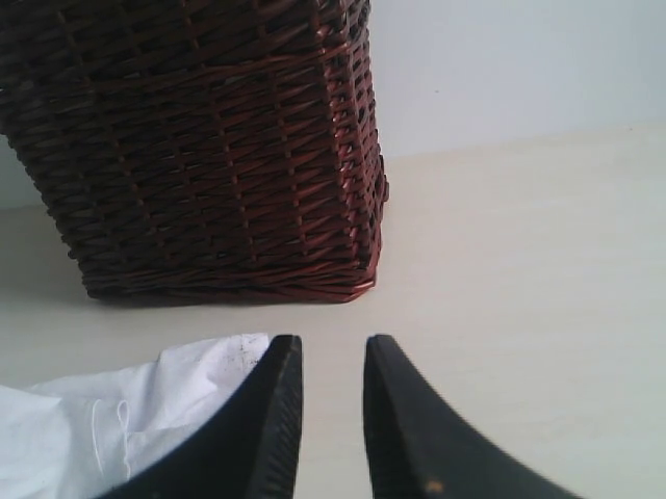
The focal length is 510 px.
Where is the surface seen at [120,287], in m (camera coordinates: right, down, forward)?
(-0.187, 0.051, 0.458)

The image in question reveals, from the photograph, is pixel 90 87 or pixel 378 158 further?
pixel 378 158

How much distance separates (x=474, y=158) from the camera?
1.992 ft

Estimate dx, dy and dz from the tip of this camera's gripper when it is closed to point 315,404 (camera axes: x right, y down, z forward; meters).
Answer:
(-0.012, 0.080, 0.214)

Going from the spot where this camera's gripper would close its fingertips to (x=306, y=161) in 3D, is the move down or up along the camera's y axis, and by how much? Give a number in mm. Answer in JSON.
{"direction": "up", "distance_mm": 82}

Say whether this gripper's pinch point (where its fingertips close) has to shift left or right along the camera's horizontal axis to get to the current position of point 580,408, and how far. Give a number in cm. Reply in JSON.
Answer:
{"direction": "right", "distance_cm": 14.3}

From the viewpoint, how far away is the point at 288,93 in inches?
13.40

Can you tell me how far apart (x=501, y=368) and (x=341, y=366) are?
4.17 inches

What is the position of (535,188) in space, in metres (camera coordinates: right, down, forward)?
(0.207, -0.042, 0.524)

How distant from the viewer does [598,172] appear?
20.91 inches

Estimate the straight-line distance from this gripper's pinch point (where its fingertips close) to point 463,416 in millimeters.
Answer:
219

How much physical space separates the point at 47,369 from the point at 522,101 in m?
0.552

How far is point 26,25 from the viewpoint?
33.7 cm

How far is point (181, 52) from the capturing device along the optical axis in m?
0.331

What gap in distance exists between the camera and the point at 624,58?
572 millimetres

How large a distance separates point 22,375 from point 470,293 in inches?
14.05

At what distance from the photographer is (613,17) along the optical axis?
550 mm

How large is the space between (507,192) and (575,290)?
163 millimetres

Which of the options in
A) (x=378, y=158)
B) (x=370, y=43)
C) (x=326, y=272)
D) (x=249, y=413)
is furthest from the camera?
(x=370, y=43)

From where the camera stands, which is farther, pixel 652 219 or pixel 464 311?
pixel 652 219

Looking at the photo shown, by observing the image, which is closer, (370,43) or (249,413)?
(249,413)

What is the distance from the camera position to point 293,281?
0.421 m

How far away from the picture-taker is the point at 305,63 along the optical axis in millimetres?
330

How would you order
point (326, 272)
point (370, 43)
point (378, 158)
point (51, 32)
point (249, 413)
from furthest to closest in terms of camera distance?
point (370, 43) > point (378, 158) > point (326, 272) > point (51, 32) > point (249, 413)

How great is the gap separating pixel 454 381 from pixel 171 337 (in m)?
0.226

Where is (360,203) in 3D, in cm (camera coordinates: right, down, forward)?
(2.2, -2.0, 39.2)

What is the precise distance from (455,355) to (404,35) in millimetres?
370
